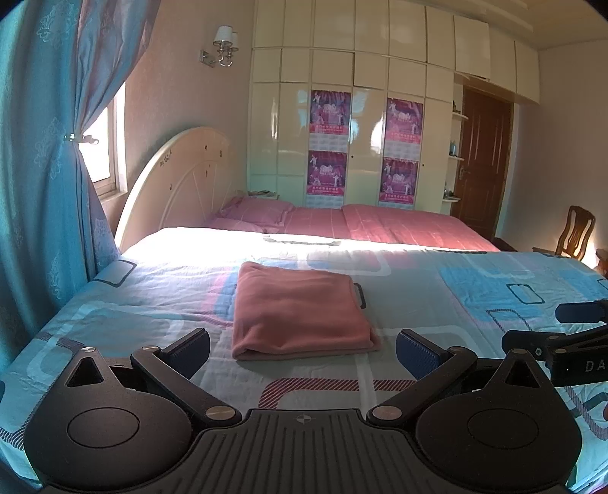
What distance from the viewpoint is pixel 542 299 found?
0.636 metres

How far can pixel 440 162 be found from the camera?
2.828 m

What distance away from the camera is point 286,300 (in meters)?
0.539

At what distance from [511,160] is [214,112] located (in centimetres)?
376.8

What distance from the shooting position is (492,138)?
2947 mm

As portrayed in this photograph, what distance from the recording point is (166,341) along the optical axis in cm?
43.5

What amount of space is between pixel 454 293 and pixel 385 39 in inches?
115.63

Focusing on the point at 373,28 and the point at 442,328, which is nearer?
the point at 442,328

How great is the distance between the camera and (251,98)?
2576 mm

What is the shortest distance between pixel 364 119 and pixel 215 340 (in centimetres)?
285.1

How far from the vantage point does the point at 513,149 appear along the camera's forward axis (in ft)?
9.699

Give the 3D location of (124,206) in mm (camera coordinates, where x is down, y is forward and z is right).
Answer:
(-241, 1001, -765)

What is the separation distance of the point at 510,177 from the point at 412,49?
2233mm

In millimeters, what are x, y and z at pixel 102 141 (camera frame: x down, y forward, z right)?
(-483, 826, -805)

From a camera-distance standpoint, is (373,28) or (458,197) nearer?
(373,28)

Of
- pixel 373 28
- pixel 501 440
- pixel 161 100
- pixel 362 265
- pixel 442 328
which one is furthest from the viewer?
pixel 373 28

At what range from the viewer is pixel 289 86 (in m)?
2.523

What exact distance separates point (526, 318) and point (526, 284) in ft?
0.778

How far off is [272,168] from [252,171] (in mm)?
218

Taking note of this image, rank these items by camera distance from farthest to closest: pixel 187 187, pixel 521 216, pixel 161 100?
pixel 521 216 → pixel 187 187 → pixel 161 100

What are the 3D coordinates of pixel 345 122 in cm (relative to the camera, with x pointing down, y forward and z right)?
(-146.6, 268.6, 40.7)

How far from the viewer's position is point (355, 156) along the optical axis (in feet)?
9.322

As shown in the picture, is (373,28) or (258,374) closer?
(258,374)
